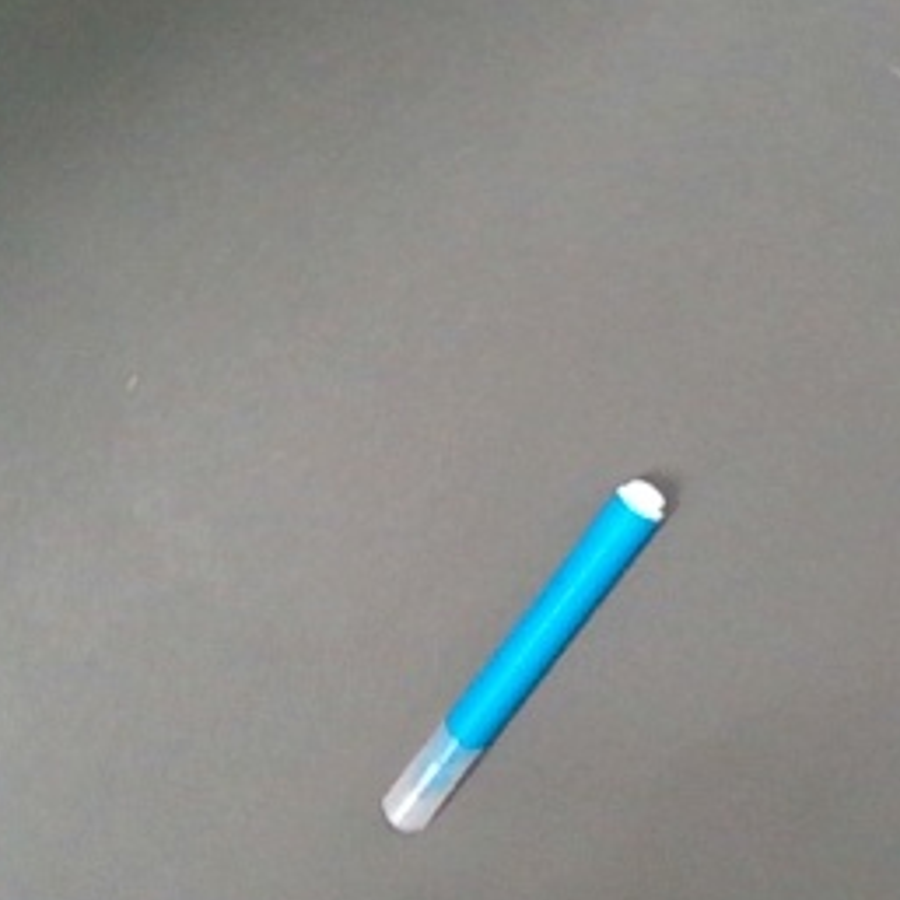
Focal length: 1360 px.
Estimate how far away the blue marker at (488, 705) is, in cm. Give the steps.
Real span ≈ 13.8 cm
Opposite edges: (396, 830), (653, 485)
Apparent span = √((653 − 396)² + (830 − 485)²) = 430 px
Distance = focal length × real span ÷ apparent span = 1360 × 13.8 ÷ 430 = 43.6 cm
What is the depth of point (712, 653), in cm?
41.5
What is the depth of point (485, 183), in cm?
38.6
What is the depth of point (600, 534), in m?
0.395
